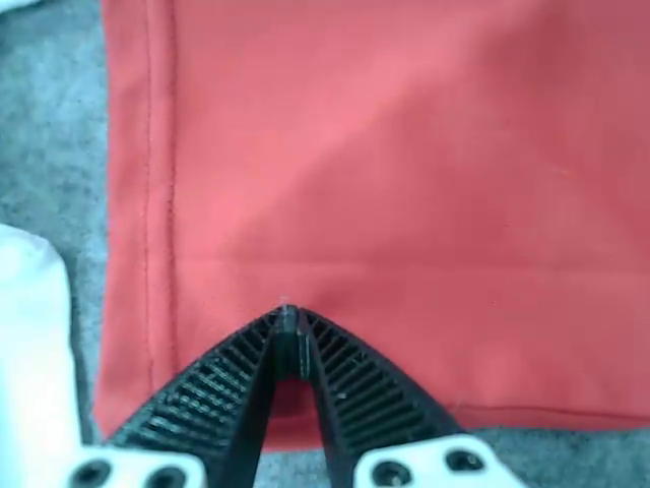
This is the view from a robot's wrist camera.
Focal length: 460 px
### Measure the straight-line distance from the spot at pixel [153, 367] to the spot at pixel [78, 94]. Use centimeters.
8.1

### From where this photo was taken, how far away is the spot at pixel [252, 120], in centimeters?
13.5

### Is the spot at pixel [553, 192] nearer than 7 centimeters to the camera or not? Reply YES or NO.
NO.

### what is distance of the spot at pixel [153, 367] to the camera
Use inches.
5.1

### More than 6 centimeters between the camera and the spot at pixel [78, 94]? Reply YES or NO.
YES.

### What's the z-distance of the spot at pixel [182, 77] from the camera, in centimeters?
13.5

